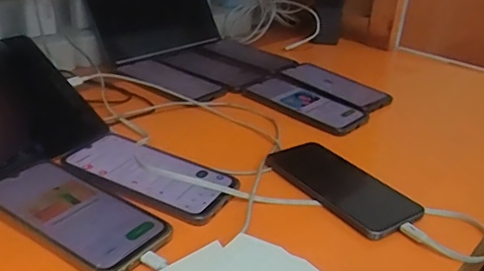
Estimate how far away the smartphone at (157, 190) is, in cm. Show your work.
Edge pixels: (75, 150), (224, 204)
Real size across the view ~ 16.1 cm
Size in the image = sqrt((224 - 75)**2 + (204 - 150)**2) = 158 px
Focal length ~ 500 px
Distance = focal length * real size / size in the image = 500 * 16.1 / 158 = 50.9 cm
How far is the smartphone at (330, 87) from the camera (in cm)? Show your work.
Edge pixels: (289, 68), (384, 105)
Real size across the view ~ 15.9 cm
Size in the image = sqrt((384 - 289)**2 + (105 - 68)**2) = 102 px
Distance = focal length * real size / size in the image = 500 * 15.9 / 102 = 77.9 cm
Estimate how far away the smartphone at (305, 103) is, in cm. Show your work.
Edge pixels: (252, 84), (357, 126)
Real size across the view ~ 16.1 cm
Size in the image = sqrt((357 - 252)**2 + (126 - 84)**2) = 113 px
Distance = focal length * real size / size in the image = 500 * 16.1 / 113 = 71.2 cm
